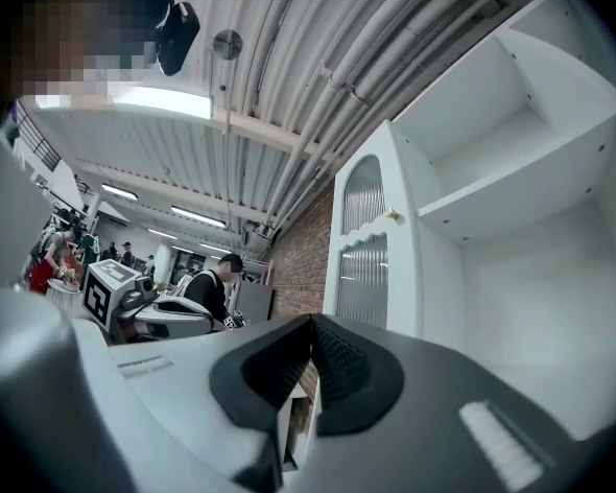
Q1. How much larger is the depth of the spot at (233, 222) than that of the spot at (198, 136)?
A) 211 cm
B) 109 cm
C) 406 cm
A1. A)

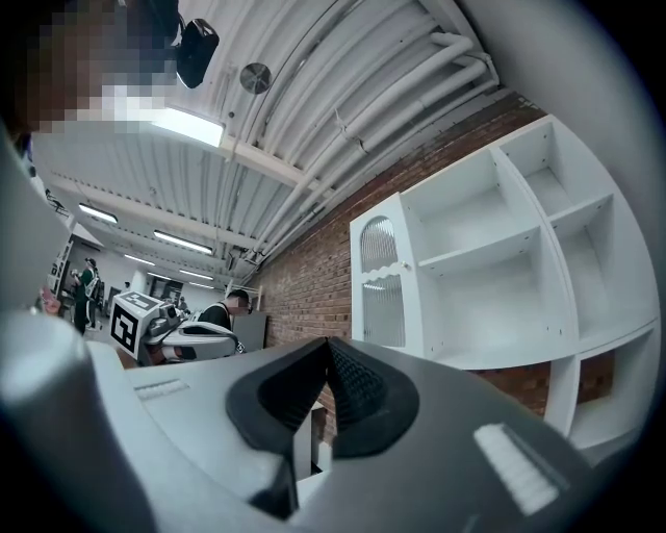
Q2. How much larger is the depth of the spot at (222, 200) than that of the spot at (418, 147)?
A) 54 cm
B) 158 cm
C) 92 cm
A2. C)

